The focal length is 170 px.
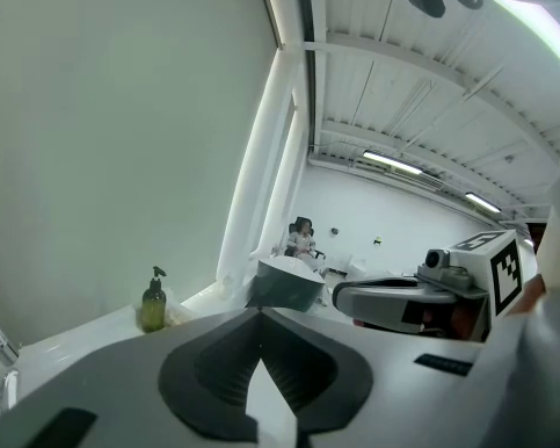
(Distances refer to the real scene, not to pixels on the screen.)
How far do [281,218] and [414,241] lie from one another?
3.39 metres

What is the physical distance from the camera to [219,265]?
4.034 ft

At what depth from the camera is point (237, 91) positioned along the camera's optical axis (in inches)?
32.97

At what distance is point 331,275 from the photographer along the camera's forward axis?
368.7 centimetres

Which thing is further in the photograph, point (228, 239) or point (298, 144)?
point (298, 144)

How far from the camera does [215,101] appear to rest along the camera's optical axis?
0.70 meters

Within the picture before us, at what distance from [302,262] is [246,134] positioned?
5.669 ft

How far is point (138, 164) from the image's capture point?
0.44 m

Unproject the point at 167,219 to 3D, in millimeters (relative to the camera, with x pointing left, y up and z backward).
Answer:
(469, 17, -646)

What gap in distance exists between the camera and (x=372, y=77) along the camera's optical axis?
61.08 inches

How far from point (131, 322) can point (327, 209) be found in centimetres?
392.8

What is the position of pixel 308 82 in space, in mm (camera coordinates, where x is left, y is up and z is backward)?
(-386, 1693, -1781)

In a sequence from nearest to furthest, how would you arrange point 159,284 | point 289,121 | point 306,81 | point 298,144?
point 159,284, point 306,81, point 289,121, point 298,144

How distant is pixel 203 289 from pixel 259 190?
79.2 cm

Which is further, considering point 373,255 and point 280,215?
point 373,255

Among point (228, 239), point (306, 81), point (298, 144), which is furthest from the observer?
point (298, 144)

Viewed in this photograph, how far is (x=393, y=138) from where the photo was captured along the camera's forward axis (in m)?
2.51

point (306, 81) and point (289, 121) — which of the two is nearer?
point (306, 81)

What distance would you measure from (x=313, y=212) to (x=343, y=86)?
8.476 ft

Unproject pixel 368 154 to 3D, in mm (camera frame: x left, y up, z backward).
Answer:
(-1537, 1180, -2794)

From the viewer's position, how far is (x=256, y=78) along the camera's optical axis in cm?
99.3

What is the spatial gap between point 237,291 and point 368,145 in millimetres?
3191

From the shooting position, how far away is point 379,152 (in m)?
2.88
